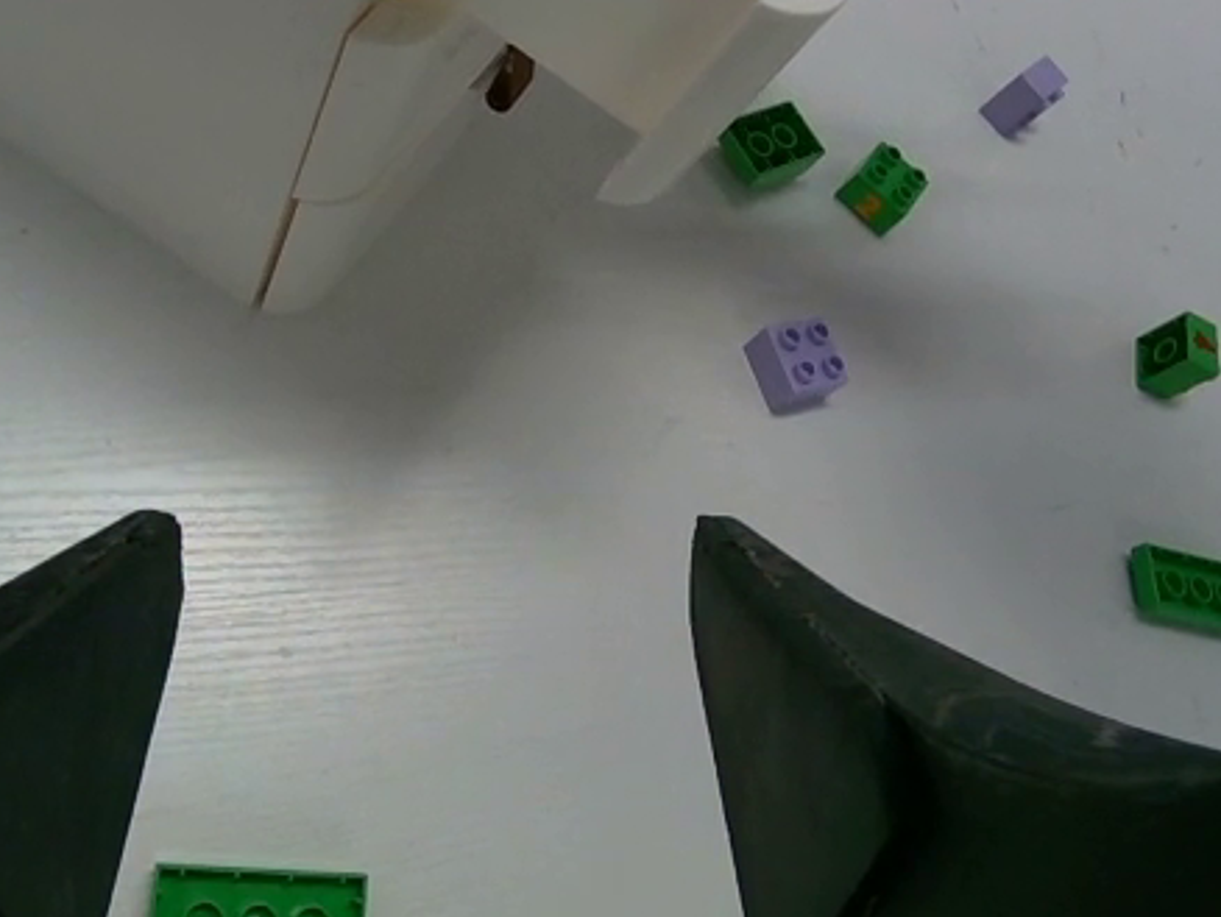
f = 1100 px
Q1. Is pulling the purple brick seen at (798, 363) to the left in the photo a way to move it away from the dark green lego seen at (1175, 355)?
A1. Yes

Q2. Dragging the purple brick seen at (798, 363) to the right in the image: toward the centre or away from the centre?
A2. Away from the centre

